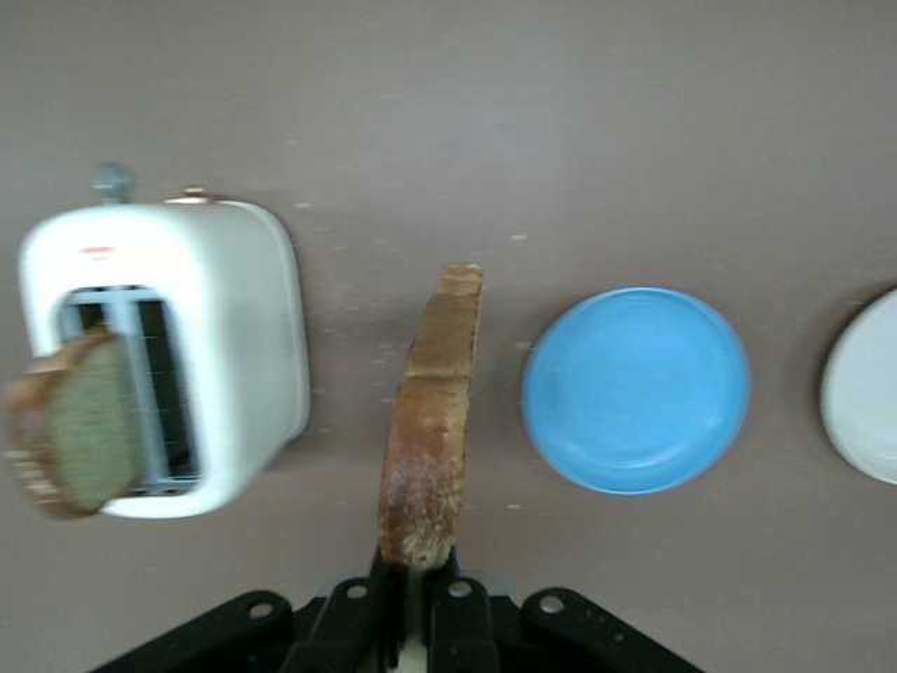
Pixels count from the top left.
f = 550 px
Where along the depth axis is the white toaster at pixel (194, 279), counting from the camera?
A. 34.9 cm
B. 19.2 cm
A. 34.9 cm
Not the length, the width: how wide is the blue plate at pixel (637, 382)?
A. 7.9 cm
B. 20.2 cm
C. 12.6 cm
B. 20.2 cm
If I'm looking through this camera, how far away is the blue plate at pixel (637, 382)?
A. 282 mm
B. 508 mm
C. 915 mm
B. 508 mm
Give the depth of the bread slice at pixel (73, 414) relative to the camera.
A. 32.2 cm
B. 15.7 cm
A. 32.2 cm
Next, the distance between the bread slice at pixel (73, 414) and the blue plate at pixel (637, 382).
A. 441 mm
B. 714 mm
A. 441 mm
